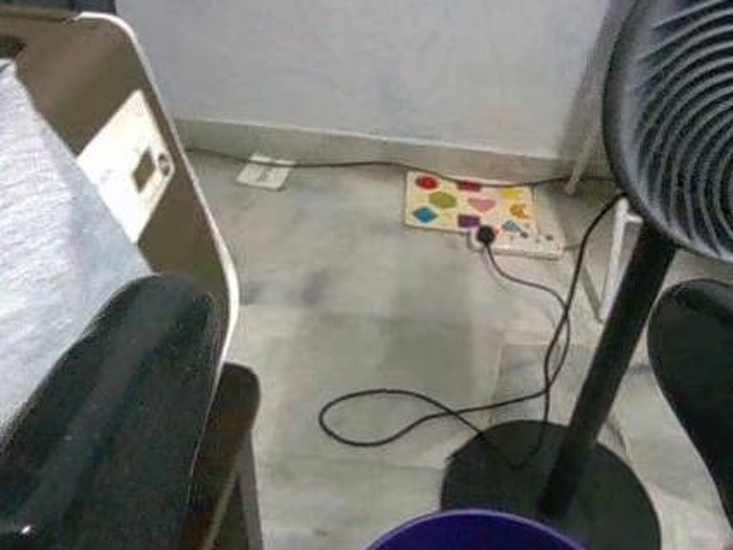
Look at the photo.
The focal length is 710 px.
Query: please estimate depth for point (43, 164)
Result: approximately 23.5 cm
Query: please estimate depth for point (97, 38)
Result: approximately 34.8 cm
Query: please estimate depth for point (689, 147)
Result: approximately 47.4 cm
Query: please estimate depth for point (19, 418)
Result: approximately 6.6 cm
